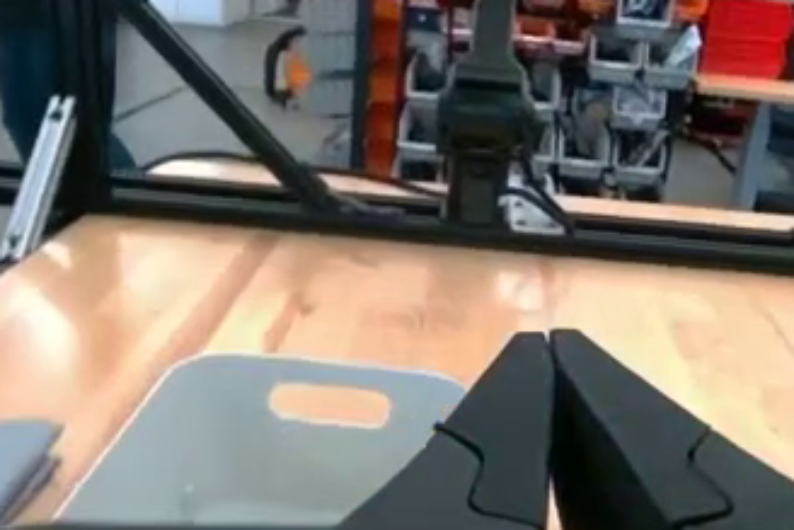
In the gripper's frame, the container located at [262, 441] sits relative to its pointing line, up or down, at 17.0cm down.
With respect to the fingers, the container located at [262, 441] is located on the left.
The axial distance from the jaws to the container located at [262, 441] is 21.8cm.
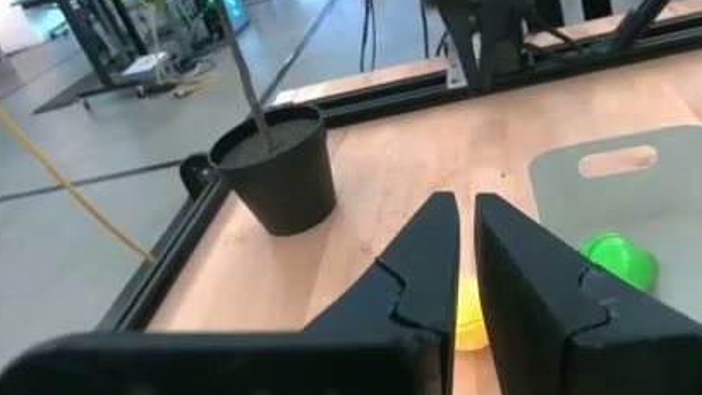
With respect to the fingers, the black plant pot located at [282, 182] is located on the left.
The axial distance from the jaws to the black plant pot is 37.4cm.
